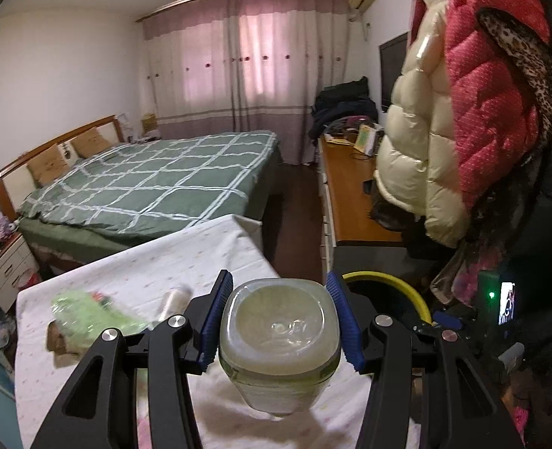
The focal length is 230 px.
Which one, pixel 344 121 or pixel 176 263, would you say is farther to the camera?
pixel 344 121

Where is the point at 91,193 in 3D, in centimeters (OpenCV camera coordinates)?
(-132.6, -21.6, 127.7)

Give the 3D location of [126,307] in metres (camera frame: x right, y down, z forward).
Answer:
(-0.269, 0.151, 0.340)

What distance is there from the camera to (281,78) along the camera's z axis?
2.51m

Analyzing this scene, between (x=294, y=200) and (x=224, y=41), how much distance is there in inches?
89.68

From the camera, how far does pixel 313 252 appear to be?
1687 millimetres

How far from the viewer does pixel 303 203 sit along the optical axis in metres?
2.26

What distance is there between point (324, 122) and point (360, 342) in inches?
96.52

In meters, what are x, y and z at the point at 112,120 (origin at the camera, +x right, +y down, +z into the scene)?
(-2.153, -1.355, 2.283)

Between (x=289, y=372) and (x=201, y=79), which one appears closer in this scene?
(x=289, y=372)

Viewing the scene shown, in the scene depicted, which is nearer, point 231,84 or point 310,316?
point 310,316

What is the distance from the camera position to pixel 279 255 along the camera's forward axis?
1.69 meters

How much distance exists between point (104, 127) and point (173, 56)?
137.2cm

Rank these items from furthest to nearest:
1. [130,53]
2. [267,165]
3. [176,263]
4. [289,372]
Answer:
1. [130,53]
2. [267,165]
3. [176,263]
4. [289,372]

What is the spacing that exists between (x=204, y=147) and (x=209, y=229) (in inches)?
63.59

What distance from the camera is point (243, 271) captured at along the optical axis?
424mm

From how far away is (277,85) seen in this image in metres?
2.57

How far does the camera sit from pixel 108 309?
279mm

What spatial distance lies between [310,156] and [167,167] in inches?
76.35

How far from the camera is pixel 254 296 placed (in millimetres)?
97

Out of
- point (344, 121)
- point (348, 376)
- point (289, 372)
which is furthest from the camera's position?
point (344, 121)

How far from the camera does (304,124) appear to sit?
2.73m

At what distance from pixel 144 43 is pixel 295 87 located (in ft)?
7.99
